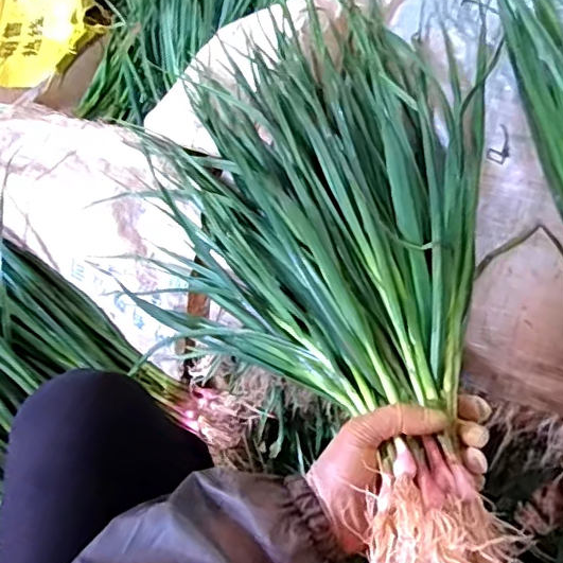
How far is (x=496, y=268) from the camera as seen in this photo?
0.53 meters

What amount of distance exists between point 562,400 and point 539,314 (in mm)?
72

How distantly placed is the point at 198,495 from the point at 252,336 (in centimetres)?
15.9

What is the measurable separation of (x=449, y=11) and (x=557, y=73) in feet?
0.43

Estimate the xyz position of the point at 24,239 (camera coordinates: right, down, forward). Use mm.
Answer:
(-343, -57, 793)

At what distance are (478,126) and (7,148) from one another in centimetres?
62.2

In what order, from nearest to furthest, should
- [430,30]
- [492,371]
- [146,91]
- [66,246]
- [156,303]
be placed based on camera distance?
[492,371] < [430,30] < [156,303] < [66,246] < [146,91]

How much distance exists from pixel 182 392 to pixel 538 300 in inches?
17.09

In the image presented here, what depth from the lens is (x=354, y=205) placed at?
1.689 feet

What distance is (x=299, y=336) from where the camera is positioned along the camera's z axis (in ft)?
1.59

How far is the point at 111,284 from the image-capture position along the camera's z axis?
2.463 ft

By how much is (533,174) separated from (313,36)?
0.27 m

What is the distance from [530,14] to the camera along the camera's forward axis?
0.60 metres

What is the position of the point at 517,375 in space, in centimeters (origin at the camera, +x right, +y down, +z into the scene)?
(19.6, 7.7, 51.1)

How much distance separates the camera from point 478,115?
1.806 ft

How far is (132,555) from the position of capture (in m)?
0.38

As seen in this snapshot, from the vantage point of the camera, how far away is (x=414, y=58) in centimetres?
62.0

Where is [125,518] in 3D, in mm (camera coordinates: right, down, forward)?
(-101, 153, 395)

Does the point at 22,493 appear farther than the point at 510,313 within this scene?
No

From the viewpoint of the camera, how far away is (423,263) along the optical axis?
46.8 centimetres

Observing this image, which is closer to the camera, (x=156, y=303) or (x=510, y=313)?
(x=510, y=313)

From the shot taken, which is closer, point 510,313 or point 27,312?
point 510,313

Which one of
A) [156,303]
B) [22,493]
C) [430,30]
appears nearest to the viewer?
[22,493]
